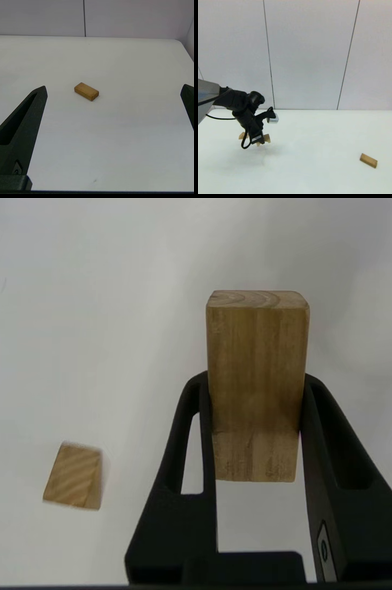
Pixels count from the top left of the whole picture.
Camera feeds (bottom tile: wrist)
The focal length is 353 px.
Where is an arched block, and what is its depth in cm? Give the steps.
Position in the image: (257, 383)
Edge pixels: (209, 386), (303, 386)
Apparent size = 303 - 209 = 94 px
Actual size ≈ 2.9 cm
Depth = focal length · actual size / apparent size = 353 · 2.9 / 94 = 10.9 cm
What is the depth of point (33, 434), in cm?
21.4
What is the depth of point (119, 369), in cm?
19.1
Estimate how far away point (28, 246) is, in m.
0.168
